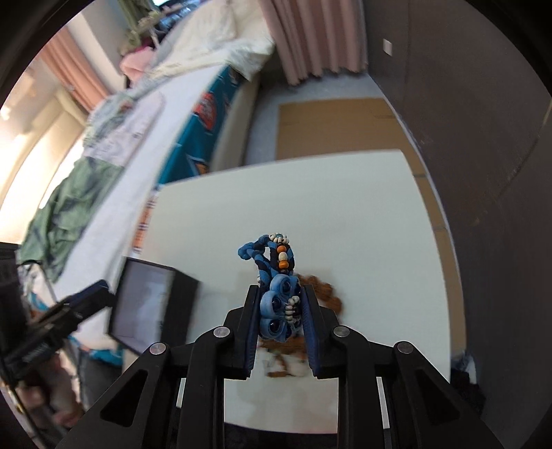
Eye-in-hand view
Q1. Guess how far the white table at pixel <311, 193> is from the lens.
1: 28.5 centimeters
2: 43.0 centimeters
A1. 1

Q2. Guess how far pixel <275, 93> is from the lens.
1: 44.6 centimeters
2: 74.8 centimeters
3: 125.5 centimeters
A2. 3

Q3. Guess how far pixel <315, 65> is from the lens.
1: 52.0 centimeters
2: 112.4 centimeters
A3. 2

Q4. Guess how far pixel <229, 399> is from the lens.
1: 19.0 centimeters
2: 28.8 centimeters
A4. 1

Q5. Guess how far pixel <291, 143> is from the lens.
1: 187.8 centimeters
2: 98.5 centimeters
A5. 2

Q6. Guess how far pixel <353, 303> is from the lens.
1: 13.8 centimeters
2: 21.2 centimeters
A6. 2

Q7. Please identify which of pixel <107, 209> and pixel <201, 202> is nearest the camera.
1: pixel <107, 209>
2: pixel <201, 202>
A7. 2

